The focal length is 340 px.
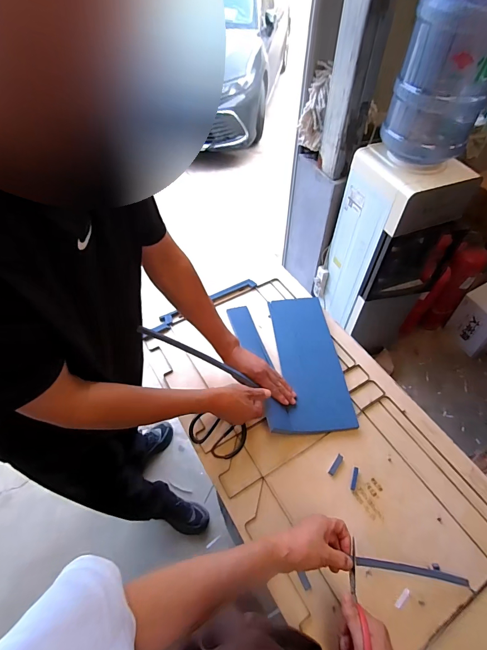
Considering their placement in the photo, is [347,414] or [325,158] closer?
[347,414]

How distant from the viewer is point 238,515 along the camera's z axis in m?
0.630

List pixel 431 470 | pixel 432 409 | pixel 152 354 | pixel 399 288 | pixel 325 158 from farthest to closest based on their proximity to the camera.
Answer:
pixel 432 409 → pixel 399 288 → pixel 325 158 → pixel 152 354 → pixel 431 470

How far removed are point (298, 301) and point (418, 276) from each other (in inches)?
32.41

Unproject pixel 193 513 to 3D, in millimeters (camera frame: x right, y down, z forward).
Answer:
(-195, 739, 1326)

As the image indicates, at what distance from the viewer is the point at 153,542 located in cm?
137.5

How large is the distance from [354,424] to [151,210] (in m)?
0.585

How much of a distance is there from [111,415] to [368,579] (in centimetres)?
51.4

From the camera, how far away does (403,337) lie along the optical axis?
74.17 inches

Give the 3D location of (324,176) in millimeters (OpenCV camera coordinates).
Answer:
(328, -593, 1378)

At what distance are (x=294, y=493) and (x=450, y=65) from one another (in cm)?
111.7

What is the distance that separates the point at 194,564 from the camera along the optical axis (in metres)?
0.419

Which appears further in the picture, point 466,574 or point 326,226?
point 326,226

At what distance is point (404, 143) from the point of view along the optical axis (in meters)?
1.110

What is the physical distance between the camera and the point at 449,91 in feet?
3.054

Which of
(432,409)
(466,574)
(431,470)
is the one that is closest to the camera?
(466,574)

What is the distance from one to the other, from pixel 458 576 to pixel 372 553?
147 millimetres

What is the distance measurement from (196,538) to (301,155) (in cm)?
163.9

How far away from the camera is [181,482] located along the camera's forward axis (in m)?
1.473

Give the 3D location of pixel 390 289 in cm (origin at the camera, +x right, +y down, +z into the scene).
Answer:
(63.5, -14.9, 145.1)

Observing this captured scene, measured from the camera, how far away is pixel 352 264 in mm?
1433

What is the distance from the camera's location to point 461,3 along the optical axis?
807 mm

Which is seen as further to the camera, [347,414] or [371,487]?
[347,414]
